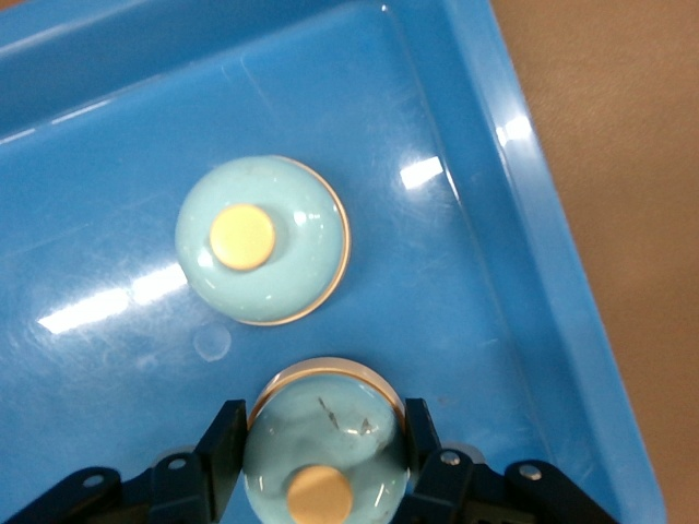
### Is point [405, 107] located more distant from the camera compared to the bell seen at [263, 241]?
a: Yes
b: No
a

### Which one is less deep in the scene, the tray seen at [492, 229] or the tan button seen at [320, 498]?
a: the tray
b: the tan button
b

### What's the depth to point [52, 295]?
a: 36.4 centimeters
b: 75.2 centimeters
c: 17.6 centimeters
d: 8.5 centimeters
c

